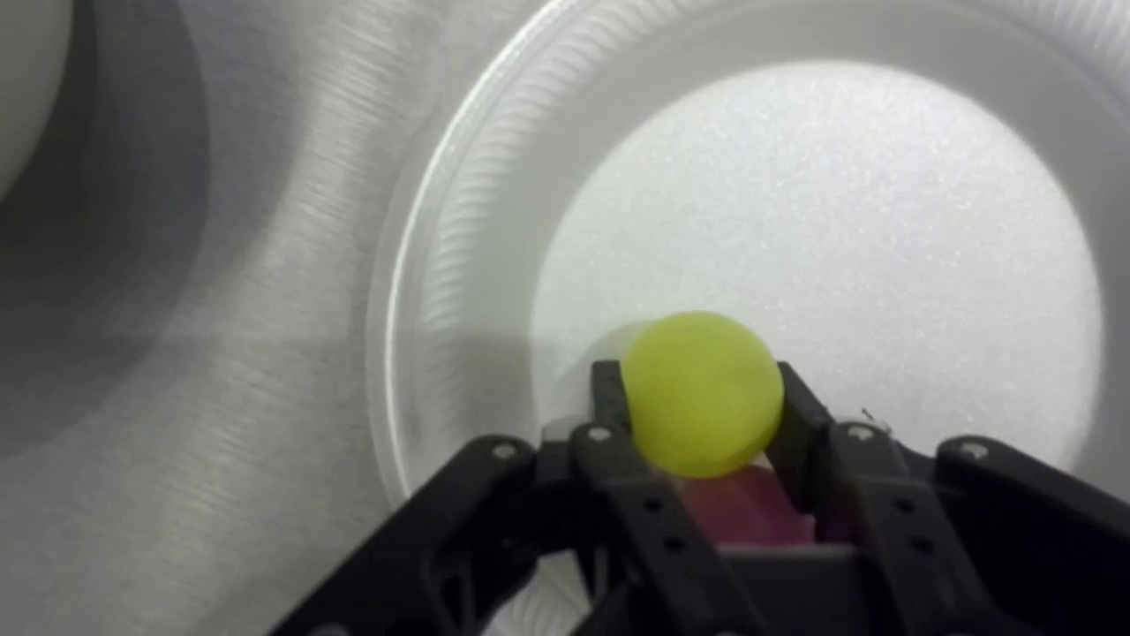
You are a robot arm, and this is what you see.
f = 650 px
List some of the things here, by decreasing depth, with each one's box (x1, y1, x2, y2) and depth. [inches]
- white foam plate: [369, 0, 1130, 501], 7.0 in
- pink object: [681, 466, 814, 546], 5.8 in

